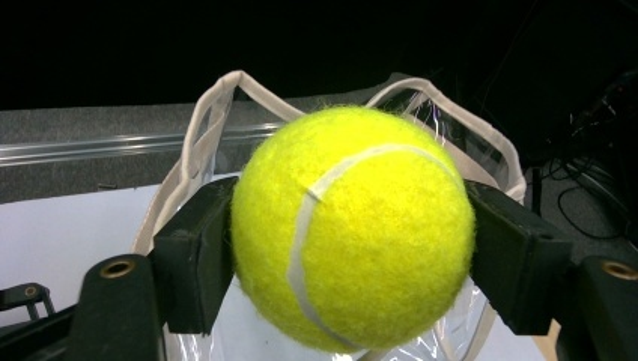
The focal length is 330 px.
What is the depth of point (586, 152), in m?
1.589
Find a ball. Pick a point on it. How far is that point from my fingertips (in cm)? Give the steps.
Where the fingertips would meet: at (344, 199), depth ≈ 11.2 cm
Ball: at (354, 226), depth ≈ 5.2 cm
Forward = object depth - fingertip depth = 5.2 - 11.2 = -6.0 cm
Right of the fingertips ≈ -0.3 cm
Down from the fingertips ≈ 0.1 cm
Total distance = √(forward² + right² + down²) = √((-6.0)² + (-0.3)² + 0.1²) = 6.0 cm
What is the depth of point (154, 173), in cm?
112.5
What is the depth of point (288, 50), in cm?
119.7
